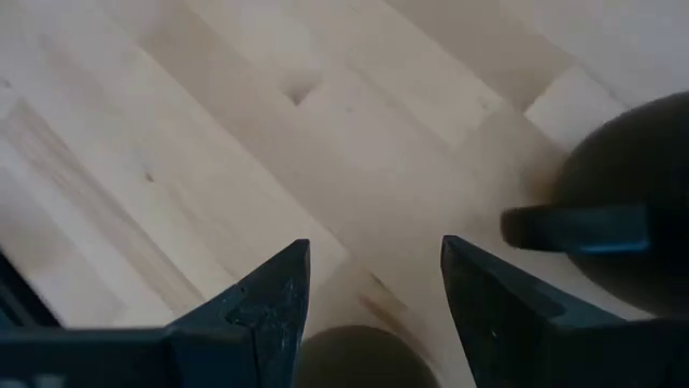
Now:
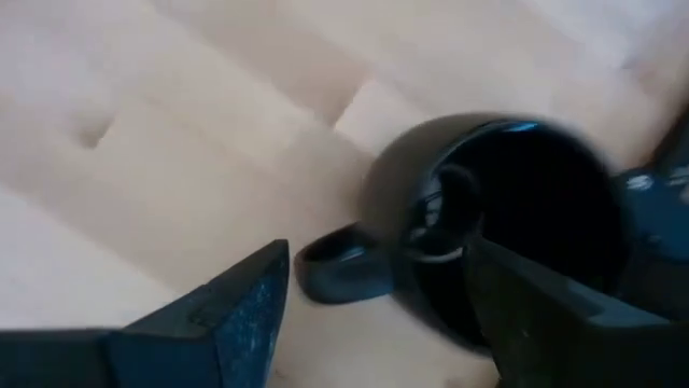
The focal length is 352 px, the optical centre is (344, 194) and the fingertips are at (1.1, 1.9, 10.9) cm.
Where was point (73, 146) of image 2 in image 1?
[285, 101]
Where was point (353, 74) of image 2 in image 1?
[551, 66]
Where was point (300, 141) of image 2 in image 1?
[489, 124]
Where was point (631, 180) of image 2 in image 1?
out of view
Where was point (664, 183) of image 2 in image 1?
out of view
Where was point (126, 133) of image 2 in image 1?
[329, 96]
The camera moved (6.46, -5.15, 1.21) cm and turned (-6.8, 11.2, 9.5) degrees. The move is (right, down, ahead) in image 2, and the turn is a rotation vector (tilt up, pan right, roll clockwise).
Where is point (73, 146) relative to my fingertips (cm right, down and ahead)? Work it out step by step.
In image 1: (285, 101)
Lens distortion: small
Without the rotation = (285, 101) rotated by (6.8, -11.2, -9.5) degrees = (187, 66)
Disparity in x = 187 - 73 = 114 px
Pixels from centre = 187 - 344 = -157 px
Depth = (focal length * move right - pixels from centre * move ahead) / disparity = (352 * 6.46 - (-157) * 1.21) / 114 = (2273.92 - (-189.97)) / 114 = 2463.89 / 114 = 21.6 cm
Right of the camera ≈ -16.8 cm
Down from the camera ≈ -3.0 cm
From the fingertips = (right, down, depth) - fingertips = (-16.8, -3.0, 21.6) - (1.1, 1.9, 10.9) = (-17.9, -4.9, 10.7) cm
Would closing now pinch that exact spot? no
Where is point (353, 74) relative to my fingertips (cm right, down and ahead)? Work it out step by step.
In image 1: (551, 66)
Lens distortion: small
Without the rotation = (551, 66) rotated by (6.8, -11.2, -9.5) degrees = (450, 3)
Disparity in x = 450 - 353 = 97 px
Pixels from centre = 450 - 344 = 106 px
Depth = (focal length * move right - pixels from centre * move ahead) / disparity = (352 * 6.46 - 106 * 1.21) / 97 = (2273.92 - 128.26) / 97 = 2145.66 / 97 = 22.1 cm
Right of the camera = (x - centre x) * depth / focal length = (353 - 344) * 22.1 / 352 = 0.6 cm
Down from the camera = (y - centre y) * depth / focal length = (74 - 194) * 22.1 / 352 = -7.5 cm
From the fingertips = (right, down, depth) - fingertips = (0.6, -7.5, 22.1) - (1.1, 1.9, 10.9) = (-0.5, -9.4, 11.2) cm
Would closing now pinch that exact spot? no
